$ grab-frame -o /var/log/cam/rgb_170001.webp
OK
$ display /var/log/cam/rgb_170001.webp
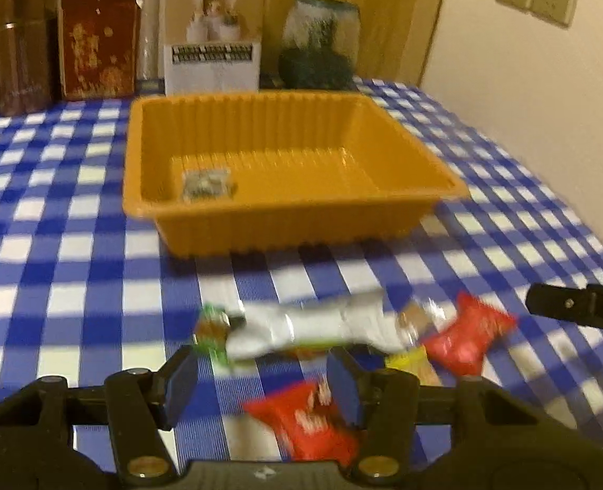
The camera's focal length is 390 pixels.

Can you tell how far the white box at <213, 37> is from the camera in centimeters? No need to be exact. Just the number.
47
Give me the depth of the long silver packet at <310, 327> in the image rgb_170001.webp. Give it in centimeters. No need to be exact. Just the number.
24
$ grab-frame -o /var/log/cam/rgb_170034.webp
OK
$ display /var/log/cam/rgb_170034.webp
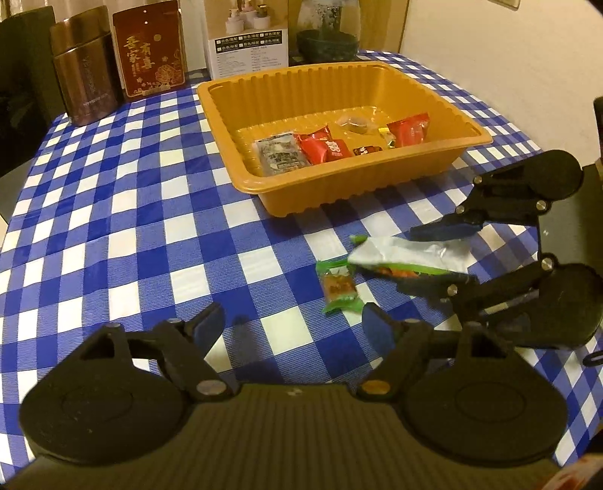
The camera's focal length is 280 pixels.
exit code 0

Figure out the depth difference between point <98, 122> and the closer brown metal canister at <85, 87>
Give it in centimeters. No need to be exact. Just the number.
5
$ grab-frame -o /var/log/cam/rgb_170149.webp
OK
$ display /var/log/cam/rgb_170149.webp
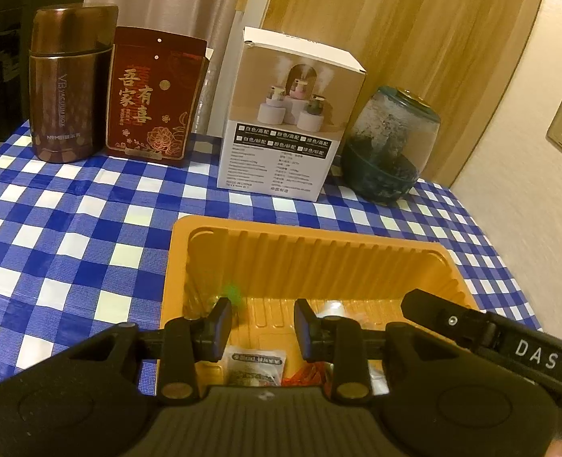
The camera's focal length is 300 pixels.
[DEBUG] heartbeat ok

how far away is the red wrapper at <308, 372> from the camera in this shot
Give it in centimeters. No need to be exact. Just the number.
20
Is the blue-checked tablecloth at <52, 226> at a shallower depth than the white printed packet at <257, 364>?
no
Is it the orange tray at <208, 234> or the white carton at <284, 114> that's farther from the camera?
white carton
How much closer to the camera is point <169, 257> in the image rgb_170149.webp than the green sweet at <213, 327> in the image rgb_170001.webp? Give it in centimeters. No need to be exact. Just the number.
5
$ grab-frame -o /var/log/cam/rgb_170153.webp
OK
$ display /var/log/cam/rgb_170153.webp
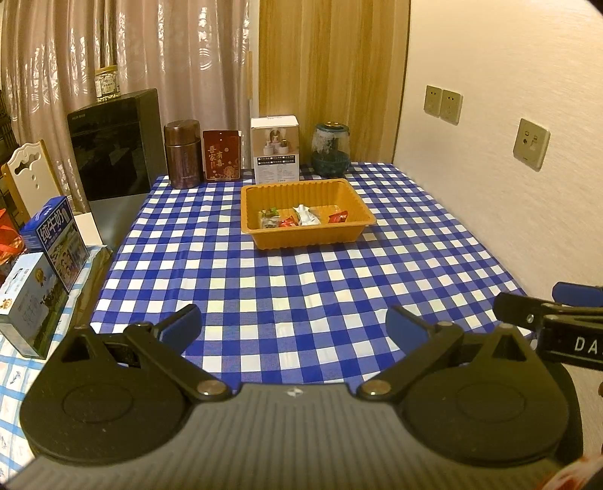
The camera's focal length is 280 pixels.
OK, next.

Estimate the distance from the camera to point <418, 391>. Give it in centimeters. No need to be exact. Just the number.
5
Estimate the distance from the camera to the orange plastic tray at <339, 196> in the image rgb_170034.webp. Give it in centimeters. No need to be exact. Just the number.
25
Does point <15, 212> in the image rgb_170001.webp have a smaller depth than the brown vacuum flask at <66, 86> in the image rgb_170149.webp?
no
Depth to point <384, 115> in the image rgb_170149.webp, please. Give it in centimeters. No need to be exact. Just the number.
37
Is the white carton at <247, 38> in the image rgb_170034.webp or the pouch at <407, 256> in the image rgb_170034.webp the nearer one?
pouch
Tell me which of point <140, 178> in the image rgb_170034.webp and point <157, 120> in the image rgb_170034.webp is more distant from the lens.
point <157, 120> in the image rgb_170034.webp
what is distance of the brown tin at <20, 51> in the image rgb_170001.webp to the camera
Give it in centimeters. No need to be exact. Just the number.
38
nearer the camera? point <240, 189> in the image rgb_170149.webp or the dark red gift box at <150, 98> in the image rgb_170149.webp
dark red gift box at <150, 98> in the image rgb_170149.webp
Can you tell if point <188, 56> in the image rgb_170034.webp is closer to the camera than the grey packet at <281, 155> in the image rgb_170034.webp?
no
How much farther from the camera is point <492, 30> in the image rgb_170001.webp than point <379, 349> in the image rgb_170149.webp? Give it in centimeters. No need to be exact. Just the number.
48
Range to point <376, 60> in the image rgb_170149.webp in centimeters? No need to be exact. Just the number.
41
